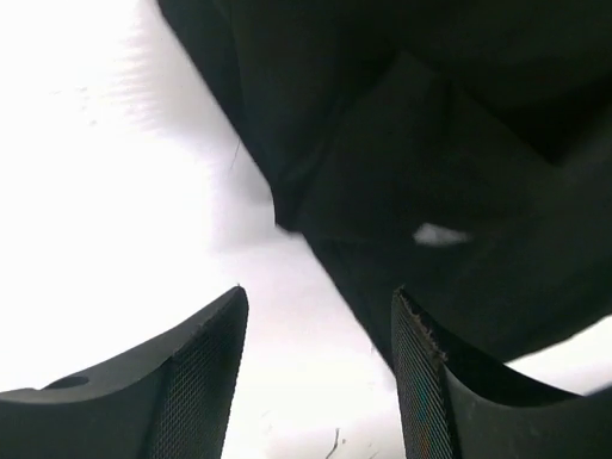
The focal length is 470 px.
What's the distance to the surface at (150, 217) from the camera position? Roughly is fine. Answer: 8 inches
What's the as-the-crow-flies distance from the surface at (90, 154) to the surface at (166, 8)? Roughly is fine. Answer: 2 inches
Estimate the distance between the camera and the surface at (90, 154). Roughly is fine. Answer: 7 inches
